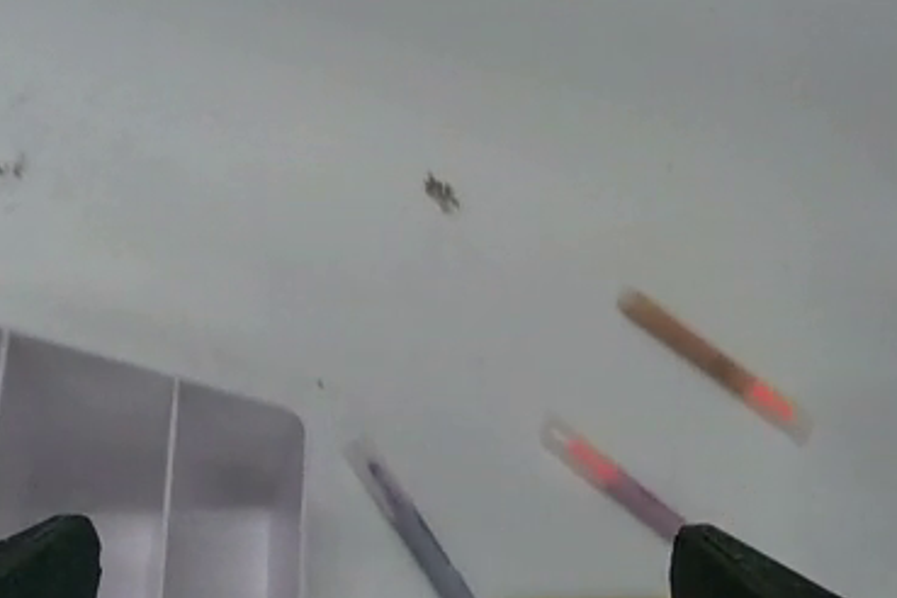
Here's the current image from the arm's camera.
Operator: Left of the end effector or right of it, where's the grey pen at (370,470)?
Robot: Left
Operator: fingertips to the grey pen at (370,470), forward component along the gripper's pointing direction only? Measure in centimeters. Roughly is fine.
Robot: 16 centimetres
